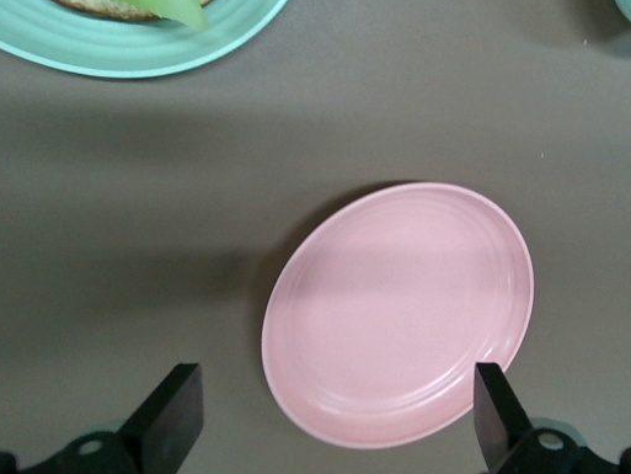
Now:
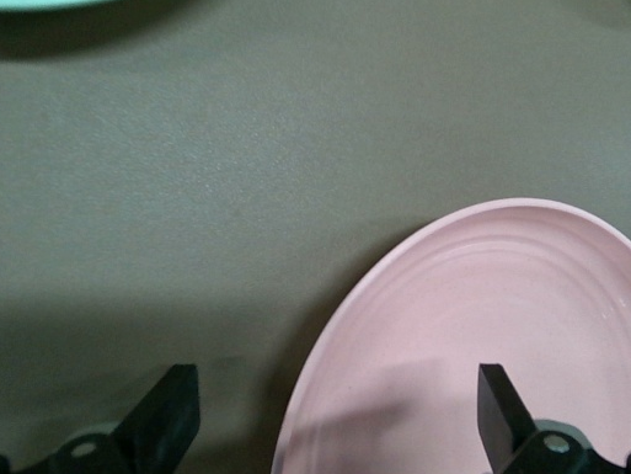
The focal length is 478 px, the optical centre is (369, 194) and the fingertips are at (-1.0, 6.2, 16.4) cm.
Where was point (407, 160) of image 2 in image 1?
[372, 144]
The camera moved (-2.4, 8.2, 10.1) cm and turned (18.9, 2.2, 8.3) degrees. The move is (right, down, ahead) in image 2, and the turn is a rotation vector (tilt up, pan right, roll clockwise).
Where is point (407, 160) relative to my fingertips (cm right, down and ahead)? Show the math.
Match in image 1: (372, 144)
Lens distortion: small
Corrected for the turn = (372, 144) rotated by (-18.9, -2.2, -8.3) degrees = (358, 305)
Shift in y = 305 − 160 = 145 px
Pixels from centre = 305 − 194 = 111 px
Depth = (focal length × move down − pixels from centre × move ahead) / shift = (478 × 8.2 − 111 × 10.1) / 145 = (3919.6 − 1121.1) / 145 = 2798.5 / 145 = 19.3 cm
Right of the camera = (x − centre x) × depth / focal length = (407 − 369) × 19.3 / 478 = 1.5 cm
Down from the camera = (y − centre y) × depth / focal length = (160 − 194) × 19.3 / 478 = -1.4 cm
Offset = (right, down, depth) − fingertips = (1.5, -1.4, 19.3) − (-1.0, 6.2, 16.4) = (2.5, -7.6, 2.9) cm
Between the fingers? no
